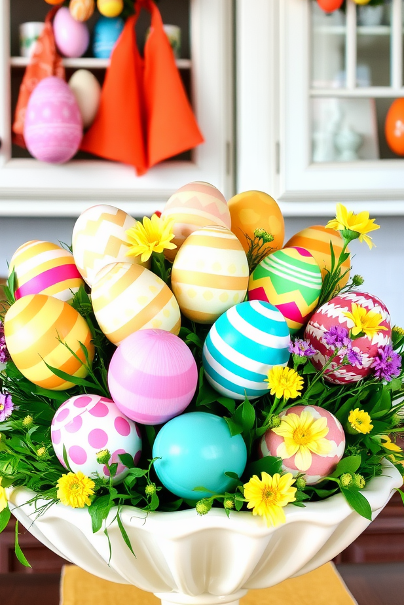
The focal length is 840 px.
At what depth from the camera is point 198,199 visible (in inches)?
28.4

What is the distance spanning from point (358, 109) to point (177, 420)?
164 centimetres

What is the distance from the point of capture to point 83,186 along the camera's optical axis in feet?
6.49

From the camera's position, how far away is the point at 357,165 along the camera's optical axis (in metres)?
2.04

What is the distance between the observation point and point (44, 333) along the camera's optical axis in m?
0.63

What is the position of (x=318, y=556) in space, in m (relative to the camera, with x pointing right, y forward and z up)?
(0.09, 0.64, -0.20)

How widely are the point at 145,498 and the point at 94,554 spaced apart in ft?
0.25

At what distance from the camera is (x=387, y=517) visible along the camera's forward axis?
1.91 m

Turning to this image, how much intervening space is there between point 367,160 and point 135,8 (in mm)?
658

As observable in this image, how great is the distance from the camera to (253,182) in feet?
6.68

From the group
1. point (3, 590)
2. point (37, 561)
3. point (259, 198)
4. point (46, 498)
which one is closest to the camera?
point (46, 498)

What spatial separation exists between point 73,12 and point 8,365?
1451 mm

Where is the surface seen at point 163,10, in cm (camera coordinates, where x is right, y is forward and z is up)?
(-9, 203, 69)

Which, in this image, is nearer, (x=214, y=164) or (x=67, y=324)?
(x=67, y=324)

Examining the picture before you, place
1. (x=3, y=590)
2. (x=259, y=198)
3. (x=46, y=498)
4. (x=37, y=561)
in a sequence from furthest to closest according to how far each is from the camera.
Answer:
(x=37, y=561)
(x=3, y=590)
(x=259, y=198)
(x=46, y=498)

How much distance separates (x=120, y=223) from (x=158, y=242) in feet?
0.17

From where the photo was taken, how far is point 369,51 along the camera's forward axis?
2088mm

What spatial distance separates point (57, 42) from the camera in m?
1.97

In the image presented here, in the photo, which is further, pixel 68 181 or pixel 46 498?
pixel 68 181

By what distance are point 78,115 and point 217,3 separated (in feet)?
1.43

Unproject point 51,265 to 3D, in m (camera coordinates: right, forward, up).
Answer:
(-0.13, 0.70, 0.03)

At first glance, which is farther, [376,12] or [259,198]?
[376,12]

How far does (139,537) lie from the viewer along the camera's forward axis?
23.0 inches
